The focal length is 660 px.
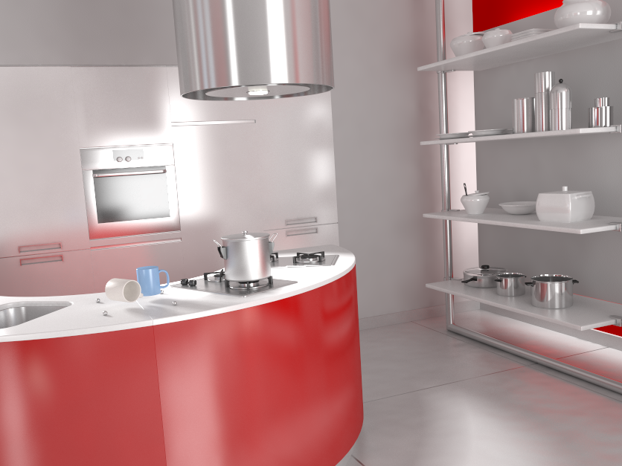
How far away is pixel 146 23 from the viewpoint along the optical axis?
437 centimetres

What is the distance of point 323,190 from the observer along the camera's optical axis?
4962 millimetres

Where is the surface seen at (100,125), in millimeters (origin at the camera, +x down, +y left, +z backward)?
(-698, 1361, -4306)

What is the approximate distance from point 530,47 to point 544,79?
0.79 ft

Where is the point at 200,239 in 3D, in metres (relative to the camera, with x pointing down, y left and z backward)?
(0.05, 0.77, -4.62)

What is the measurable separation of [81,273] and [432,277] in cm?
273

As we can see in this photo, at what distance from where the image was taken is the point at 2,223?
412 cm

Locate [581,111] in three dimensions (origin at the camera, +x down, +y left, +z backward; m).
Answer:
(-0.74, -1.65, -4.02)

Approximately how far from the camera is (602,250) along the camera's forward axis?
397 cm

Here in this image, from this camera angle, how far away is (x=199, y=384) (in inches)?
87.5

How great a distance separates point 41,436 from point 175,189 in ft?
8.60

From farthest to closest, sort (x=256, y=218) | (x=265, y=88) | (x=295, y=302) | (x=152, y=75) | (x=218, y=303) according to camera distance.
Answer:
(x=256, y=218) > (x=152, y=75) > (x=265, y=88) > (x=295, y=302) > (x=218, y=303)

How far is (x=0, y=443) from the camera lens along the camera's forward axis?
6.83ft

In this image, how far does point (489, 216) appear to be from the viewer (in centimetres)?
423

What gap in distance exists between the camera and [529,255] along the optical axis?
15.0 ft

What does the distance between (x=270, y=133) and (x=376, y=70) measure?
3.27 feet

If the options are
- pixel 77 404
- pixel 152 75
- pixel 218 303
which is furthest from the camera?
pixel 152 75

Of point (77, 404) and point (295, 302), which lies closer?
point (77, 404)

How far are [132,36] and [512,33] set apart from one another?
7.95ft

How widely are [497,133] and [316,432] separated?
2352 mm

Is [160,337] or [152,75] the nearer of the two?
[160,337]

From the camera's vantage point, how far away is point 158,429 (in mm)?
2170
